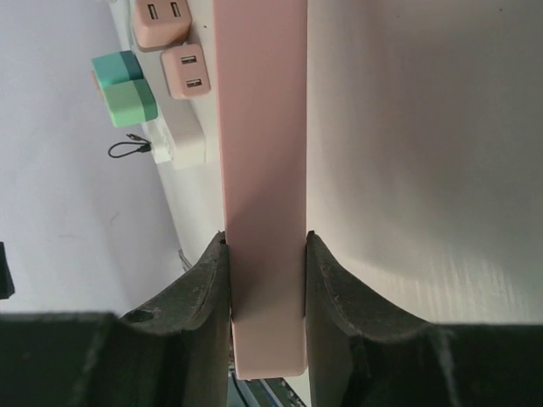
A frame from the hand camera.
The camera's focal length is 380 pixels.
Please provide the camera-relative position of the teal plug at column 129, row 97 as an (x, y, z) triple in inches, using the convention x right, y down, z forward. (-5.8, -4.0, 15.0)
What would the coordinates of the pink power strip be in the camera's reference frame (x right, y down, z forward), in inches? (-0.2, -1.9, 3.9)
